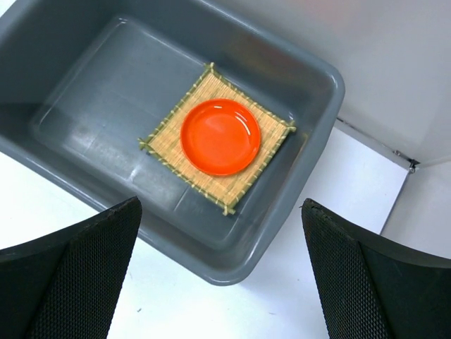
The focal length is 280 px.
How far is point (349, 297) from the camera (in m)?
0.089
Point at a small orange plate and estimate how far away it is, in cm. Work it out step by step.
Pixel: (220, 133)
Edge pixels: (180, 137), (260, 137)
Span in the image = 260 - 180 = 80 px
Actual span ≈ 15.1 cm
Distance from the camera = focal length · actual span / span in the image = 280 · 15.1 / 80 = 52.9 cm
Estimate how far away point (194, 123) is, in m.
0.536
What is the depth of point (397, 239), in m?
0.515
